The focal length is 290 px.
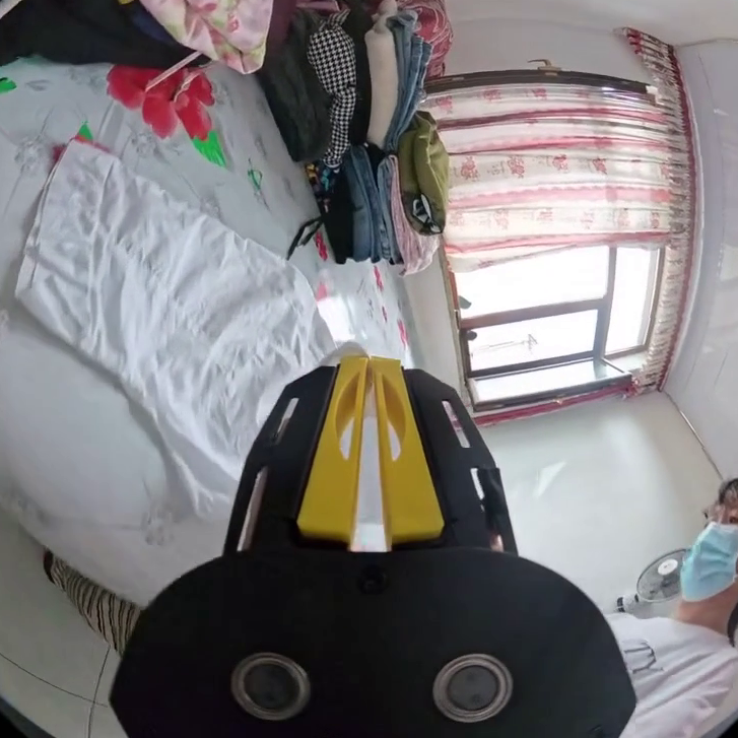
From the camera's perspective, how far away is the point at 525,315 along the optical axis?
243.0 centimetres

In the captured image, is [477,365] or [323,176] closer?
[323,176]

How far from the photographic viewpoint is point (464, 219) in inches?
73.51

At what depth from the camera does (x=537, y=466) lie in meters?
2.312

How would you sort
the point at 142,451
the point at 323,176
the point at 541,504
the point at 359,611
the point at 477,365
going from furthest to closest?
1. the point at 477,365
2. the point at 541,504
3. the point at 323,176
4. the point at 142,451
5. the point at 359,611

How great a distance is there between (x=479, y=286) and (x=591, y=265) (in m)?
1.086

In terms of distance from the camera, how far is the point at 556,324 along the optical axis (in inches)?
96.30

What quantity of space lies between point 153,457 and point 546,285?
9.244 feet

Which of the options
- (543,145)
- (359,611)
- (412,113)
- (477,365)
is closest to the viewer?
(359,611)

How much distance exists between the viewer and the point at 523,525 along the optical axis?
1.956 meters

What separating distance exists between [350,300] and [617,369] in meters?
2.805

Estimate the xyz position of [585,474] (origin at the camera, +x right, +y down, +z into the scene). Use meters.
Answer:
(1.959, 0.985, 2.050)

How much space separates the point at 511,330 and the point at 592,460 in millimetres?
1510

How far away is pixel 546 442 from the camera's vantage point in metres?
2.467

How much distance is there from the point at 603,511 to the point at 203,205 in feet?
9.794

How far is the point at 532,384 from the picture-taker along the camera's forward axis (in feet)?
8.579

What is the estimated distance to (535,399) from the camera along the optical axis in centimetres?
236.6

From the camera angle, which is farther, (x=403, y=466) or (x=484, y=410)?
(x=484, y=410)

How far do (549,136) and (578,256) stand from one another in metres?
1.070

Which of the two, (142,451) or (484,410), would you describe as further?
(484,410)

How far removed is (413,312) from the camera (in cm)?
230.1

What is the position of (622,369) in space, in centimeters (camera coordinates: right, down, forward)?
(260.2, 2.4, 222.7)

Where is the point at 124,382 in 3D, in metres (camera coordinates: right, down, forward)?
(-0.206, 0.013, 0.189)
